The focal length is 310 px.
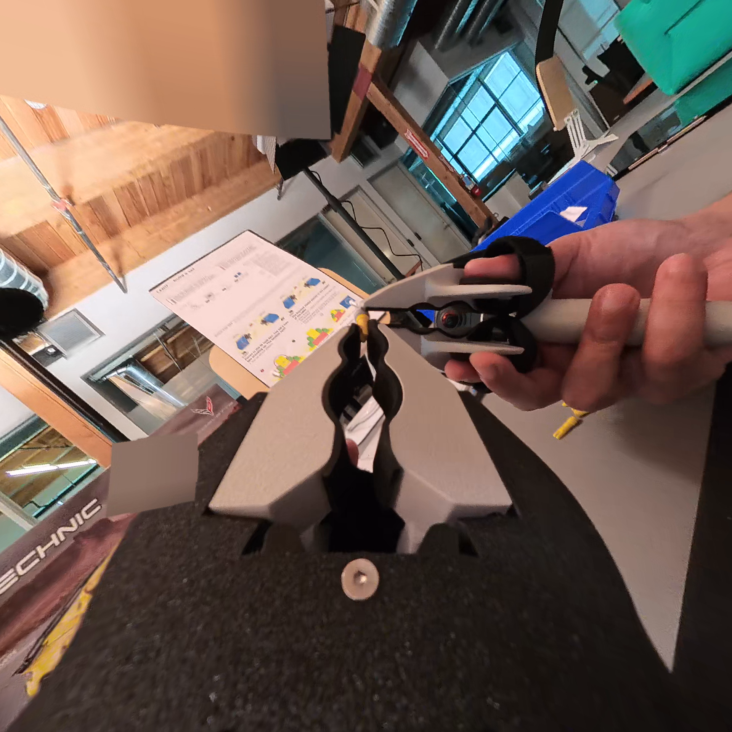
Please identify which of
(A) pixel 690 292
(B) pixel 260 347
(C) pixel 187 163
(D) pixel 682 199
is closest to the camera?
(A) pixel 690 292

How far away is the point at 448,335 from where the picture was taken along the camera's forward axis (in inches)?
6.97

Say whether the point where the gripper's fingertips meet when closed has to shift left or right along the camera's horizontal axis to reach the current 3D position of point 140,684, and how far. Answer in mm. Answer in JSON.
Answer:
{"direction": "left", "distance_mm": 29}

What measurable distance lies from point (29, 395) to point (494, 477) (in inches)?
117.12

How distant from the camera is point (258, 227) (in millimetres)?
4297

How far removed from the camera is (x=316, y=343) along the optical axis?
626mm

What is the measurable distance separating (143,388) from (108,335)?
41.64 inches

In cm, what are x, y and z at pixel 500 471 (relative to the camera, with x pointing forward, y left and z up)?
(7.2, -3.1, -2.5)

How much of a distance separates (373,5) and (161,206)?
3.072m

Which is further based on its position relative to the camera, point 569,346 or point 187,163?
point 187,163

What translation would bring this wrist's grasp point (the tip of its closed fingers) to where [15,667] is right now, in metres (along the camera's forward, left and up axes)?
(0.143, 0.338, -0.305)

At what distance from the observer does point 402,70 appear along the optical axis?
4828 millimetres

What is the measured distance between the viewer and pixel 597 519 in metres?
0.172

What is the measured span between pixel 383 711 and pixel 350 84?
1.045m

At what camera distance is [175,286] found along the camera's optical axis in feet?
2.239

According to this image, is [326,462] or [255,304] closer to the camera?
[326,462]

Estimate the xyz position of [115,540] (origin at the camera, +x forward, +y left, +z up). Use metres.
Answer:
(0.368, 0.300, -0.208)

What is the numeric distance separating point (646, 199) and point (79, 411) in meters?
1.892

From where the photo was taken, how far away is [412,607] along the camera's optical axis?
0.153ft

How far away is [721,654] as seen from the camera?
0.097 m

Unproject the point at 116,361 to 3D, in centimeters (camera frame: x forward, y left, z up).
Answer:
(349.4, 283.5, 5.0)

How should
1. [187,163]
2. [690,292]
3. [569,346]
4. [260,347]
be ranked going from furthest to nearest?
[187,163] → [260,347] → [569,346] → [690,292]

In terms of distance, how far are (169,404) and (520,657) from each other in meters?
4.512

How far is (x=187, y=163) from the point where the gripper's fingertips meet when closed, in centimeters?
459.9

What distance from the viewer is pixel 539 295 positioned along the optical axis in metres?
0.162

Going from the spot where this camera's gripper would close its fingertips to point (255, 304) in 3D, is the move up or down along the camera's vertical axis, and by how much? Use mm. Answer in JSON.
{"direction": "up", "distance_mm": 117}

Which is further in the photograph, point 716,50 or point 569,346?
point 716,50
